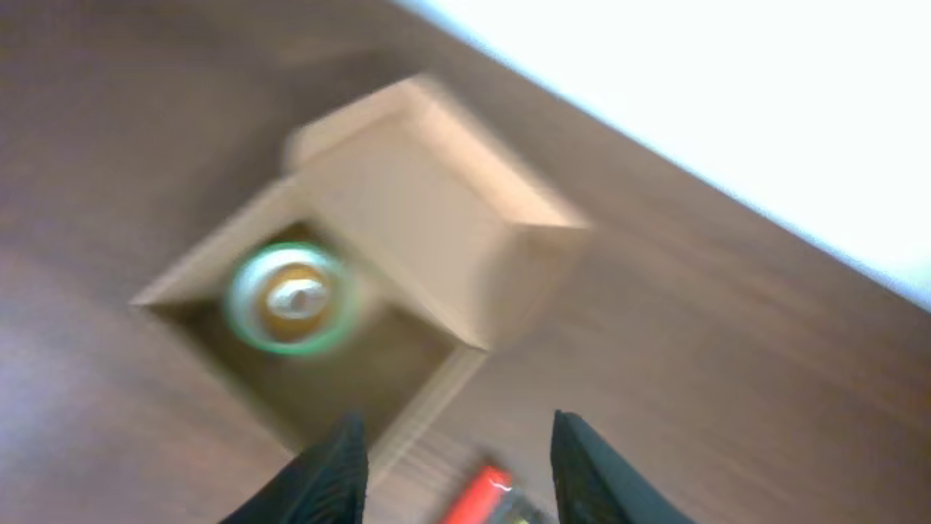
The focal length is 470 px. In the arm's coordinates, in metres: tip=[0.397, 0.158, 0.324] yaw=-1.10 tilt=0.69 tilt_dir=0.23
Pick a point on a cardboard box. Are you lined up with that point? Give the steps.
Cardboard box: pixel (405, 191)
Where the gripper would land if it went straight down: (387, 389)
Gap right in the image: about 0.003 m
Gap up in the image: about 0.153 m
Image right, in the arm's axes = (cos(yaw), sin(yaw)) = (cos(-1.10), sin(-1.10)) = (0.454, -0.891)
Image up, in the arm's axes = (-sin(yaw), cos(yaw)) = (0.891, 0.454)
Move = gap right * image right + gap up * image up = 0.003 * (0.454, -0.891) + 0.153 * (0.891, 0.454) = (0.138, 0.067) m
New position = tip + move = (0.397, 0.158) + (0.138, 0.067) = (0.535, 0.225) m
Length of the move = sqrt(0.138^2 + 0.067^2) = 0.153 m
Lined up (within 0.02 m)? 0.153 >= 0.02, so no
